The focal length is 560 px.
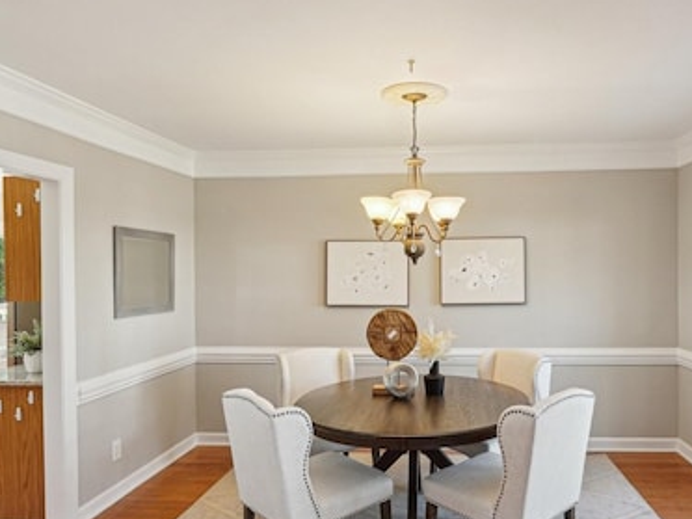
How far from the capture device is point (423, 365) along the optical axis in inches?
177

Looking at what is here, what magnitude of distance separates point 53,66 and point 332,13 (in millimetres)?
1494

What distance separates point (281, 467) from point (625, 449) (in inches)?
124

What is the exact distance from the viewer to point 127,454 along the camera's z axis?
3.93 metres

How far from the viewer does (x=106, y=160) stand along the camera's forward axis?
3805 millimetres

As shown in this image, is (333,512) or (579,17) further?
(333,512)

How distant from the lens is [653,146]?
4.16m

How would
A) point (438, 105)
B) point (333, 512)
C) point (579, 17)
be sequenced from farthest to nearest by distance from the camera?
point (438, 105) → point (333, 512) → point (579, 17)

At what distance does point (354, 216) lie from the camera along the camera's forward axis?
4675mm

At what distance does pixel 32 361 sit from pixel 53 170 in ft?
3.88

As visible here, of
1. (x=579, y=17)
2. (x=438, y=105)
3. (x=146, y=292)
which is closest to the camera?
(x=579, y=17)

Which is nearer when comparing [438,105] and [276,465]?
[276,465]

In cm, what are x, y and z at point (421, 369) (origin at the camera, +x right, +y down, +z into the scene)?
(62, 88, 447)

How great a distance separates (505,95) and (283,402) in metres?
2.30

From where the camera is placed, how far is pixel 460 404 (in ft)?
9.70

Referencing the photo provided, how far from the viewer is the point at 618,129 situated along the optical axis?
3.78 meters

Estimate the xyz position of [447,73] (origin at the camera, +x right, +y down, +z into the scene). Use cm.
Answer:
(51, -92, 276)

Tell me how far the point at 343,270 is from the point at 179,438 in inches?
71.9

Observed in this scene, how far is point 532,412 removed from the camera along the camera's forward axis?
2165mm

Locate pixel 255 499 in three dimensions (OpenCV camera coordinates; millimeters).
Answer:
(-396, 1093, 2624)

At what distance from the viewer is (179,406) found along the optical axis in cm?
462

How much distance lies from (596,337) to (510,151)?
1636 millimetres
